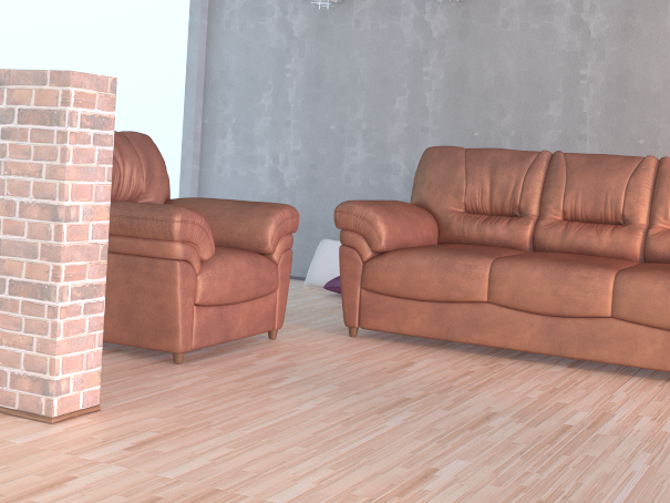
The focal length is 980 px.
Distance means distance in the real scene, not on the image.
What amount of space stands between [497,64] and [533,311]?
2333 millimetres

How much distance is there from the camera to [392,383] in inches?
149

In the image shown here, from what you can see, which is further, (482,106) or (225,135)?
(225,135)

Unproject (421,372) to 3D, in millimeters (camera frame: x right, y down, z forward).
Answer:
(353, 492, 4021)

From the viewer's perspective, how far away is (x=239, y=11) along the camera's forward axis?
701cm

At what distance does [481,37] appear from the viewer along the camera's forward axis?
20.2ft

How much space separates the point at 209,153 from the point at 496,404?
4.15 m

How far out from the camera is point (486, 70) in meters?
6.14

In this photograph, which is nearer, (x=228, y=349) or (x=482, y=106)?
(x=228, y=349)

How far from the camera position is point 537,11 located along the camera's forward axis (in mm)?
5959

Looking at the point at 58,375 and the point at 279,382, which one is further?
the point at 279,382

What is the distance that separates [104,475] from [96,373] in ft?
2.13

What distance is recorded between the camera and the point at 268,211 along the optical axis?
4.49m

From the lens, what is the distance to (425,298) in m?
4.52

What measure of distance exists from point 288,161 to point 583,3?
90.2 inches

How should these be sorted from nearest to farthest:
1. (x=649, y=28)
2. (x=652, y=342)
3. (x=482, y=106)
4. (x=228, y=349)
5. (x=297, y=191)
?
(x=652, y=342) < (x=228, y=349) < (x=649, y=28) < (x=482, y=106) < (x=297, y=191)

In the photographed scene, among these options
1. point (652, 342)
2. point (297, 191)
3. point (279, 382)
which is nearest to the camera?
point (279, 382)

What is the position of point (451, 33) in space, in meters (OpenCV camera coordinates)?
(0.75, -1.41, 6.24)

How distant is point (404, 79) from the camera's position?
6419 mm

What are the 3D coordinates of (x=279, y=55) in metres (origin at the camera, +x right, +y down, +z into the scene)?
(-0.39, -1.37, 6.87)

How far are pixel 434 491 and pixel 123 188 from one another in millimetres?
2479

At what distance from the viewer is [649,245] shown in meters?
4.60

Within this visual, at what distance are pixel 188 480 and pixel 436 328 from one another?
2.10 m
